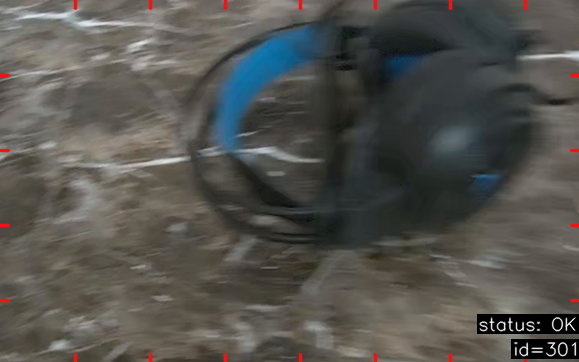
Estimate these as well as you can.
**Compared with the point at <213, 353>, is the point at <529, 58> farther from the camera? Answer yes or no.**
Yes.

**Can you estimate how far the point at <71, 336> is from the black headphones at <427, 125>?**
23.7 cm.

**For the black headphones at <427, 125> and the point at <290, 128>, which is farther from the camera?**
The point at <290, 128>.

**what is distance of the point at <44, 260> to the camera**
28.7 cm.

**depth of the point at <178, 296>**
28.2 cm.

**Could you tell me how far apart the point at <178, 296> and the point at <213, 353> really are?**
4.2 cm.

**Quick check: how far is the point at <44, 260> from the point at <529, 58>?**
41.5 cm.

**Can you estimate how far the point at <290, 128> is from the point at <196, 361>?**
18.5 cm.

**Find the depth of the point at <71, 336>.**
26.0 cm.

